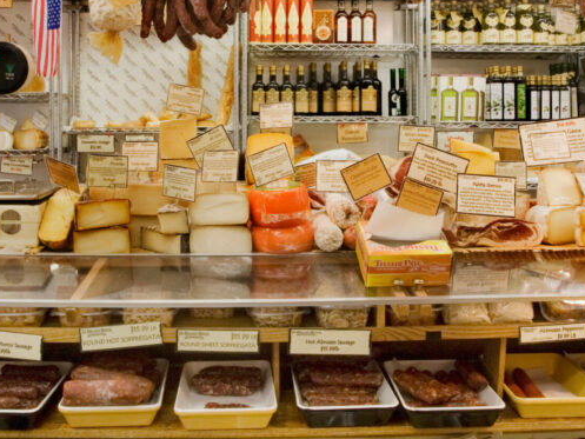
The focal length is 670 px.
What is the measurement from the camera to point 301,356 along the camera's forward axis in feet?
8.79

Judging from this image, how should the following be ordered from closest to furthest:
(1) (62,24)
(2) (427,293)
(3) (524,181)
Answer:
(2) (427,293)
(3) (524,181)
(1) (62,24)

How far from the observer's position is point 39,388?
2.45 metres

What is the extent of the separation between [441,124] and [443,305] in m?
3.72

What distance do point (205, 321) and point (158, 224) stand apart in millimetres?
557

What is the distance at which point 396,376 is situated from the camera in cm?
264

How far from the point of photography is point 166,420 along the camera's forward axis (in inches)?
96.0

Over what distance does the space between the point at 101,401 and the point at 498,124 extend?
179 inches

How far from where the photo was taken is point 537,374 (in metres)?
2.84

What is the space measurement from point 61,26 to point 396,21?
306cm

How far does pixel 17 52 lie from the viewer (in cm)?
277

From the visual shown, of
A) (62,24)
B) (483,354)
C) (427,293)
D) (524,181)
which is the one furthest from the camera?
(62,24)

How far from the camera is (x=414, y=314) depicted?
2.38 metres

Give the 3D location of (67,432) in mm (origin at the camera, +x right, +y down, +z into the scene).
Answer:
(-760, 706, 2325)

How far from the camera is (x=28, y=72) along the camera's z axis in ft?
9.27

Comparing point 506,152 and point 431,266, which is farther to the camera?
point 506,152

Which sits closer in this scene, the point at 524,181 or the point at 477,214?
the point at 477,214

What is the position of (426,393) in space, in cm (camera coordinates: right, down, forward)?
(47, 60, 246)

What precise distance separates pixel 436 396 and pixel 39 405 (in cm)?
137

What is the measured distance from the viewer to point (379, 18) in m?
6.19

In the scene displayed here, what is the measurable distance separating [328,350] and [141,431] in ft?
2.25

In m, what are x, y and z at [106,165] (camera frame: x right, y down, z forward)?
(-0.75, -0.22, 2.67)

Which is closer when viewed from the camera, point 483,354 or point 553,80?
point 483,354
